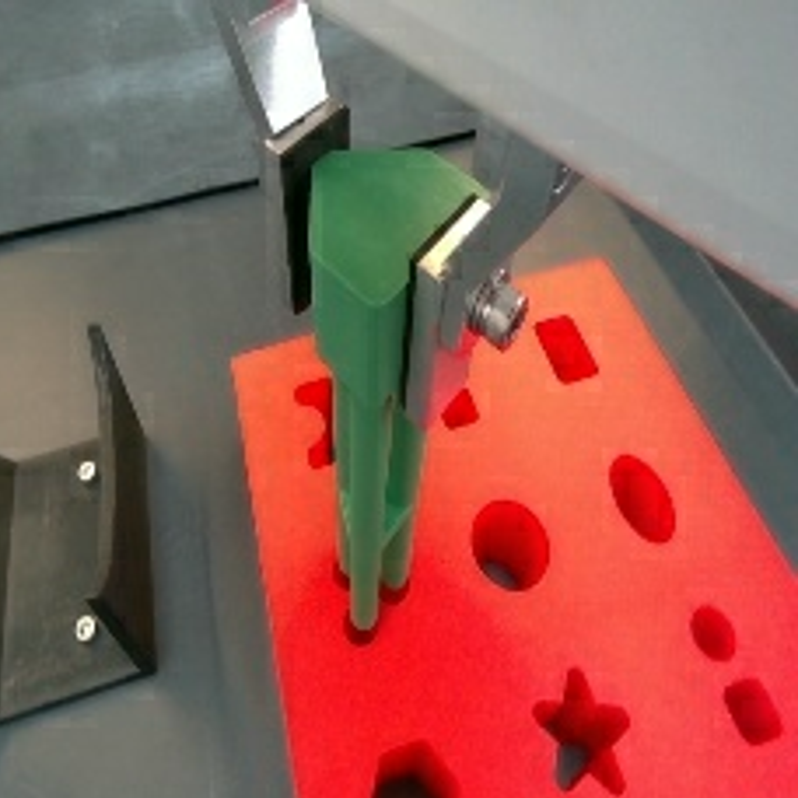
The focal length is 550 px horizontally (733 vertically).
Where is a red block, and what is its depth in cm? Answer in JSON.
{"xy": [586, 526], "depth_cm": 25.1}
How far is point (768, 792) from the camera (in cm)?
20.1
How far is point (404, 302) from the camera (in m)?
0.125
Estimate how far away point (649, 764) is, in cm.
20.6
